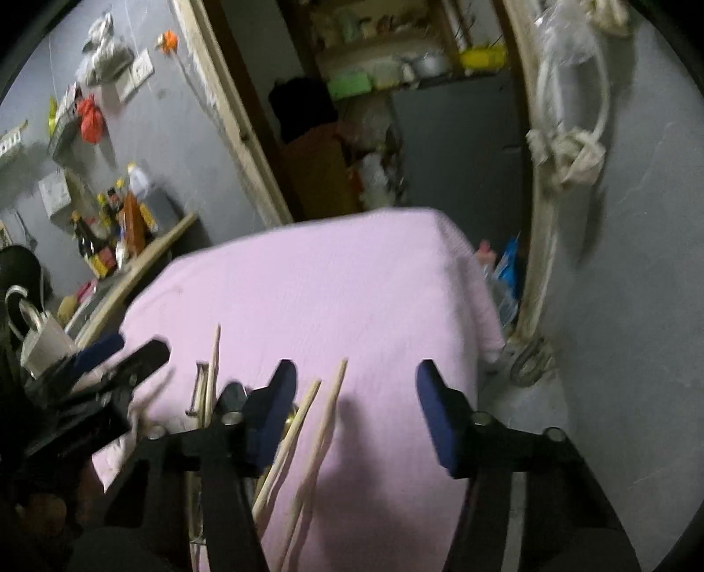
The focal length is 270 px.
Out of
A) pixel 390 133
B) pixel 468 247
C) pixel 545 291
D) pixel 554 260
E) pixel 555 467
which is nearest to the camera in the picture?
pixel 555 467

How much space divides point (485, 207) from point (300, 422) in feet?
3.335

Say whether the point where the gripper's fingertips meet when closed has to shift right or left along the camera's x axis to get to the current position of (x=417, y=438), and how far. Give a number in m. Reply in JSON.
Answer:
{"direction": "right", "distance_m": 0.032}

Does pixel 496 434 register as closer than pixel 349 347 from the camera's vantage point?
Yes

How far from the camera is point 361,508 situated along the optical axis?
0.339 feet

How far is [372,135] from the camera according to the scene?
1.531m

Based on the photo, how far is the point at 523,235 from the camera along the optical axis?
696 mm

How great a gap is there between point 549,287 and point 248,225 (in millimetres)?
896

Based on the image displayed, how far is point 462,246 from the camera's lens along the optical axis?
309 mm

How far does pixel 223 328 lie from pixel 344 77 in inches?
65.21

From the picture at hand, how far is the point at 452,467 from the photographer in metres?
0.066

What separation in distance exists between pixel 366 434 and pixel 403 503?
4.4 centimetres

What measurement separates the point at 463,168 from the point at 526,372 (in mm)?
735

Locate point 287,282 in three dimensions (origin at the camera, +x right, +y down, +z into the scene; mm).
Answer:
(-63, -13, 252)

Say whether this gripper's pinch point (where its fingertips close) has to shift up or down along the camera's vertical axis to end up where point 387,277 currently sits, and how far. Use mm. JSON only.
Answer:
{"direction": "up", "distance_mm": 52}

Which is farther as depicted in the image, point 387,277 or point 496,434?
point 387,277

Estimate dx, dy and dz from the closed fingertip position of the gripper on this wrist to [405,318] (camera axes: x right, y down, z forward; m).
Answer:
(0.035, -0.021, 0.056)

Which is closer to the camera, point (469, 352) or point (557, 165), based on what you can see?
point (469, 352)

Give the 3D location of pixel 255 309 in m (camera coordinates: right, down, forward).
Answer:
(-0.090, 0.012, 0.236)

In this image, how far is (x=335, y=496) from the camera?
111 mm

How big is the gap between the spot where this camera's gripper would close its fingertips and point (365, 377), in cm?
3.4

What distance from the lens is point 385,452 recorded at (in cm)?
12.3

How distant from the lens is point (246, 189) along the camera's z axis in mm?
611

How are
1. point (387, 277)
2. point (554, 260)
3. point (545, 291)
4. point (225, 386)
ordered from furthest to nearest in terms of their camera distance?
point (545, 291) → point (554, 260) → point (387, 277) → point (225, 386)

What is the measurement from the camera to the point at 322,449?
0.133 m

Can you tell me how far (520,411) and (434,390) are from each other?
0.839 metres

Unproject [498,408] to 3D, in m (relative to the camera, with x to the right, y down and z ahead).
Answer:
(0.460, 0.356, 0.720)
